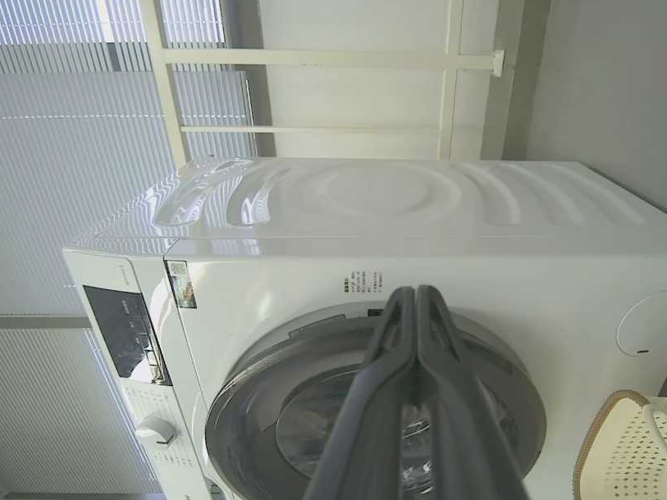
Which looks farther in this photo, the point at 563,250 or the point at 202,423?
the point at 202,423

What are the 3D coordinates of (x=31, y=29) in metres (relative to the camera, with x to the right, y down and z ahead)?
(-0.805, -0.591, 1.149)

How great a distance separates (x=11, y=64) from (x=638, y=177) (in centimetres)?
156.0

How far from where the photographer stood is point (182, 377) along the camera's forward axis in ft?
1.780

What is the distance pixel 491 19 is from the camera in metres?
0.968

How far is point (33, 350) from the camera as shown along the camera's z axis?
168.8 centimetres

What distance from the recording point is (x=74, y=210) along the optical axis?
4.563 ft

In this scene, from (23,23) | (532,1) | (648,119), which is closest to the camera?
(648,119)

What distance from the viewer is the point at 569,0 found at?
2.529 ft

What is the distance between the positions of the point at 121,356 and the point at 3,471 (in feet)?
7.328

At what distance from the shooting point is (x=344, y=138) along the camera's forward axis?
1141mm

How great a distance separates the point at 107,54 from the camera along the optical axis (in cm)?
116.2

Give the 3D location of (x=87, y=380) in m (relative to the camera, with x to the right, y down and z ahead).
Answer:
(-0.960, 0.513, 1.755)

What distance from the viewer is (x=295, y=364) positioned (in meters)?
0.457

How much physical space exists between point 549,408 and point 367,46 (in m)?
0.919

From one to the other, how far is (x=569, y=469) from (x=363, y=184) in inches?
22.85

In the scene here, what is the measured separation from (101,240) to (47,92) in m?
1.015

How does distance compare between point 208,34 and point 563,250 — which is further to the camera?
point 208,34

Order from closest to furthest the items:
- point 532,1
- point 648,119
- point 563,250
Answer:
1. point 563,250
2. point 648,119
3. point 532,1

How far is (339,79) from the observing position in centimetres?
105.8

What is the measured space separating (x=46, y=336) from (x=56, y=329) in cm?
5.8

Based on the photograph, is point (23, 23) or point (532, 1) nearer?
point (532, 1)

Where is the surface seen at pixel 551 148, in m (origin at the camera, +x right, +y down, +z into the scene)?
(0.524, -0.246, 0.894)
